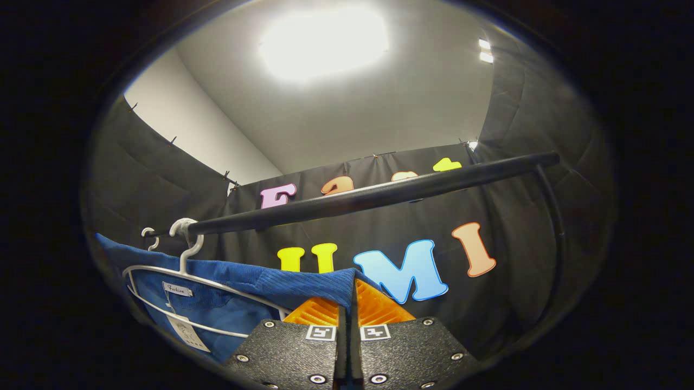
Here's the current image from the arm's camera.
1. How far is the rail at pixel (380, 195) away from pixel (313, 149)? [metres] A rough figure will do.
approximately 2.8m
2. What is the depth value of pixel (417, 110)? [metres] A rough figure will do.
approximately 2.0m
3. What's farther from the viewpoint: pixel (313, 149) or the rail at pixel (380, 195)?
pixel (313, 149)
